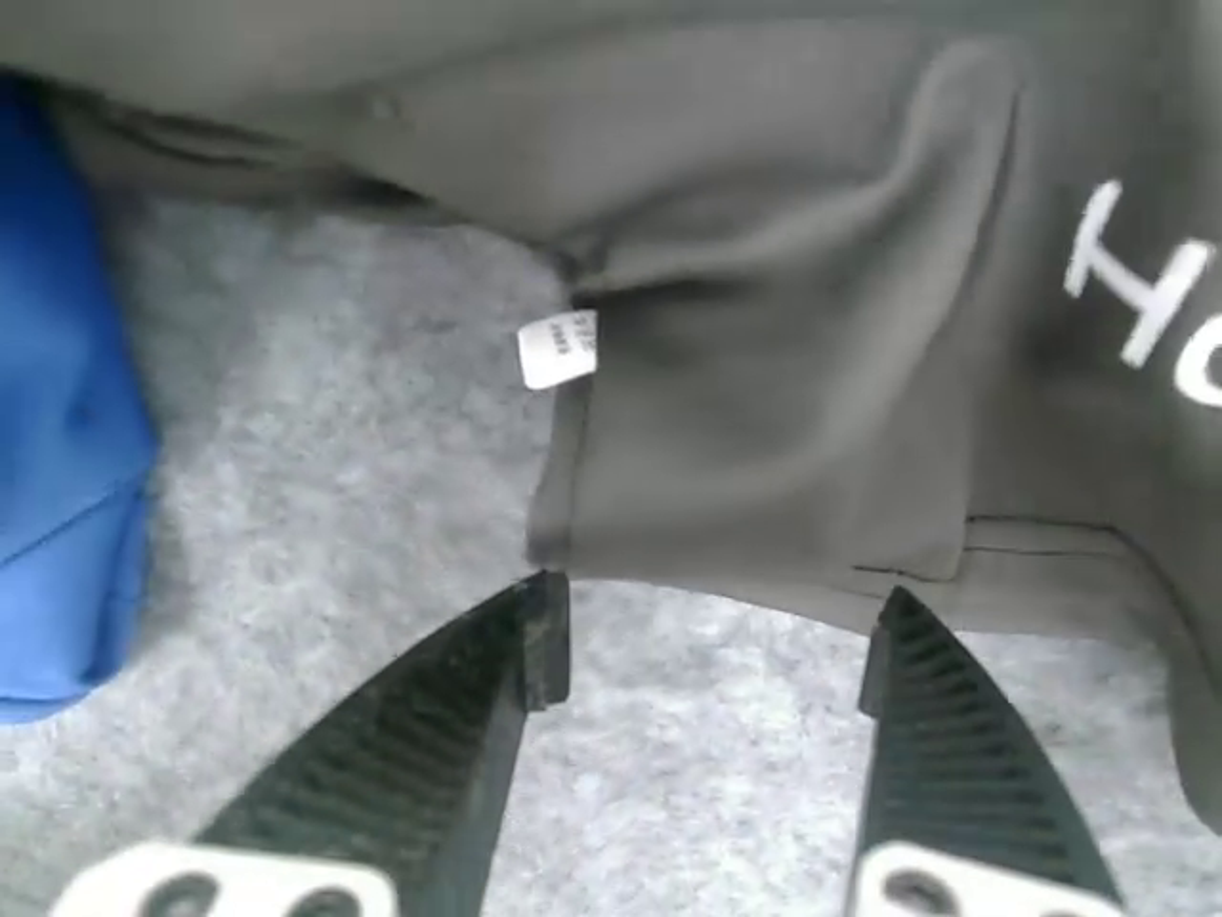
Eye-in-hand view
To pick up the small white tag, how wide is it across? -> 1.3 cm
